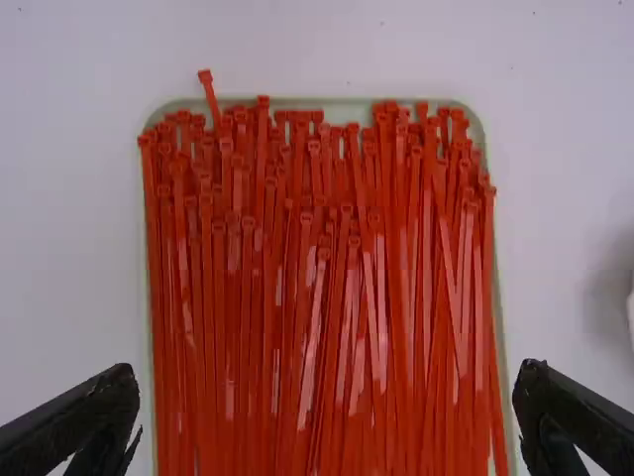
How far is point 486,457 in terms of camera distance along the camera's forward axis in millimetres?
296

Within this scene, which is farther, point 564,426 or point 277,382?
point 277,382

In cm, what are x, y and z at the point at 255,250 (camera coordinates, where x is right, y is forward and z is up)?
(-5.0, 27.5, -0.6)

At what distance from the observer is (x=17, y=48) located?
273 millimetres

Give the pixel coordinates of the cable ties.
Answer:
(317, 288)

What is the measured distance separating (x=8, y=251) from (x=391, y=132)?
0.28m

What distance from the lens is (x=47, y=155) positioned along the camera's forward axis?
10.61 inches

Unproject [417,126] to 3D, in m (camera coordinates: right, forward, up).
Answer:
(0.073, 0.307, 0.092)

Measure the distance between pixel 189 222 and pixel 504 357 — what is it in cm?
26.2

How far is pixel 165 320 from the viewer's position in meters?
0.27

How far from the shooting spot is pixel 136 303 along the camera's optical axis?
268mm

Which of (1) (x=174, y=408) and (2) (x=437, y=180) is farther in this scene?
(2) (x=437, y=180)

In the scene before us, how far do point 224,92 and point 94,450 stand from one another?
265 millimetres

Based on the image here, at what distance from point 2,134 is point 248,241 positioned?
0.19m

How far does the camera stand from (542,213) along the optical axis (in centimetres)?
32.5

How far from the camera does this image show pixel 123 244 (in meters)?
0.27

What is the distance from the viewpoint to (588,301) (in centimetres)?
32.5

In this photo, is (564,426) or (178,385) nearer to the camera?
(564,426)
